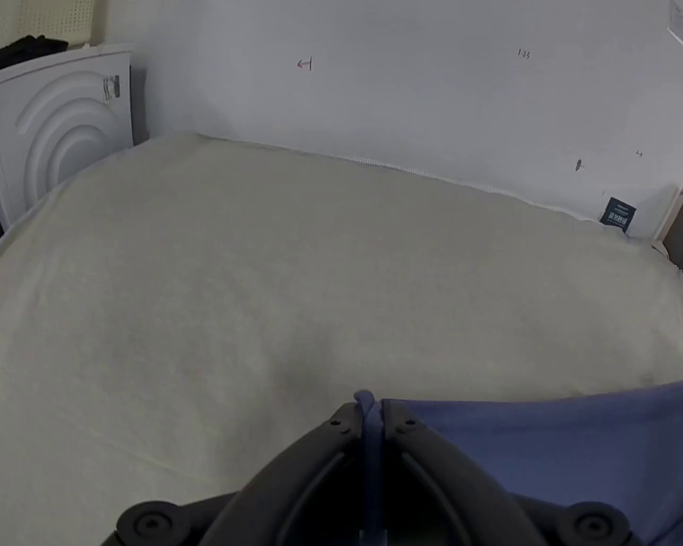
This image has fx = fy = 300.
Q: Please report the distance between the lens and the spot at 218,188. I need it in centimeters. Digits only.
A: 54.6
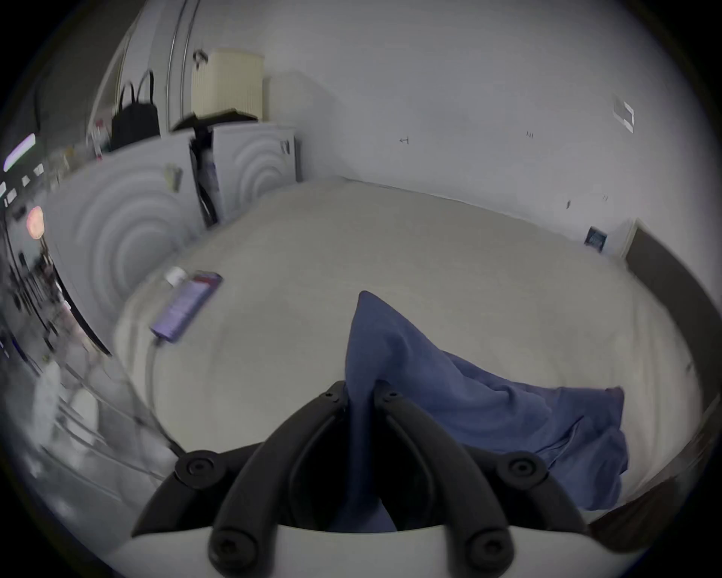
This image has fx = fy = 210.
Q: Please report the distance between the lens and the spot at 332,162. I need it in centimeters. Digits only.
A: 110.7
